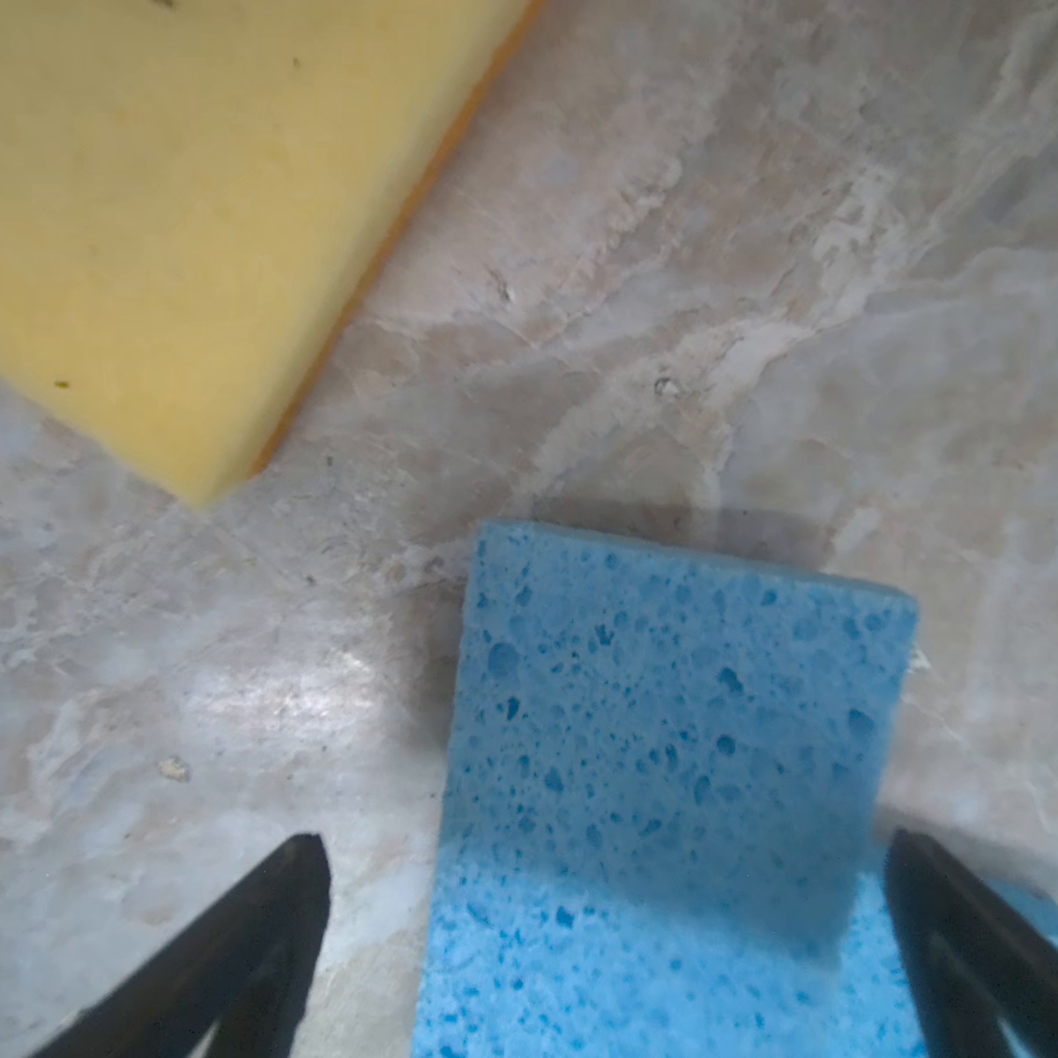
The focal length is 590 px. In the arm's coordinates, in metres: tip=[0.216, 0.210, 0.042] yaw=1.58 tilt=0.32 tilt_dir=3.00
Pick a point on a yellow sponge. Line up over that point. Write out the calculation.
Yellow sponge: at (120, 185)
Going straight down, the gripper lands at: (597, 812)
Gap right in the image ≈ -0.064 m
Gap up in the image ≈ 0.096 m
Image right, in the arm's axes = (cos(yaw), sin(yaw)) = (cos(1.58), sin(1.58)) = (-0.009, 1.000)
Image up, in the arm's axes = (-sin(yaw), cos(yaw)) = (-1.000, -0.009)
Move = gap right × image right + gap up × image up = -0.064 × (-0.009, 1.000) + 0.096 × (-1.000, -0.009) = (-0.095, -0.065) m
Target = tip + move = (0.216, 0.210) + (-0.095, -0.065) = (0.121, 0.145) m
Length of the move = √((-0.095)² + (-0.065)²) = 0.115 m
Lined up before the move (within 0.02 m)? 0.115 ≥ 0.02, so no
